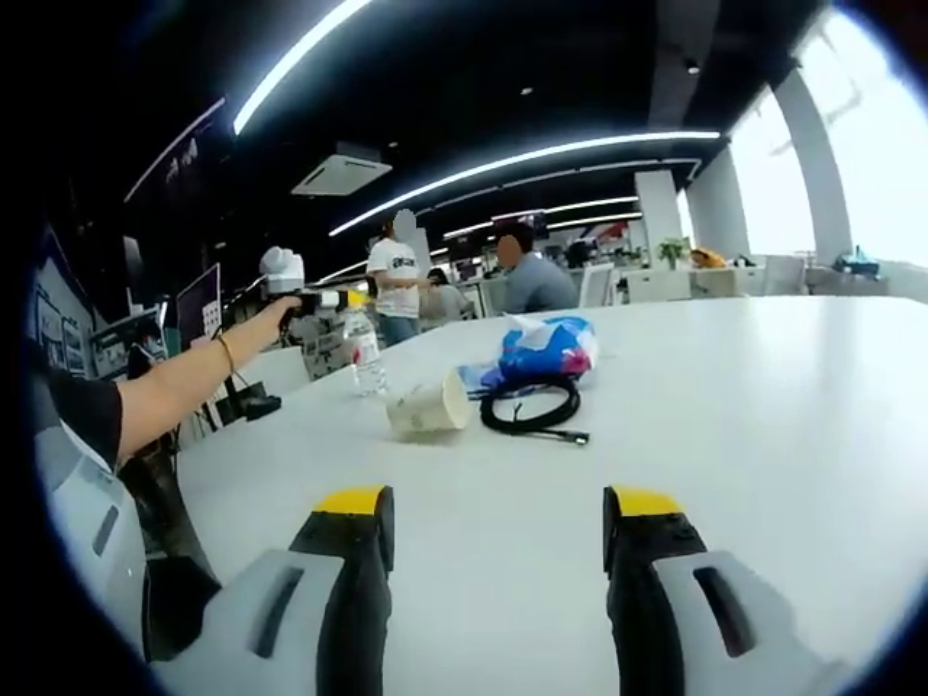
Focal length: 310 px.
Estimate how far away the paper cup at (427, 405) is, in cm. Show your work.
True size ≈ 5.5 cm
Endpoints: (419, 386), (439, 431)
Size in the image = √((439 - 419)² + (431 - 386)²) = 49 px
Depth = focal length · true size / size in the image = 310 · 5.5 / 49 = 34.8 cm
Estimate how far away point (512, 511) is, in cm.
21.1
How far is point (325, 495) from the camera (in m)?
0.254
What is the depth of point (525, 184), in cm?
531.6
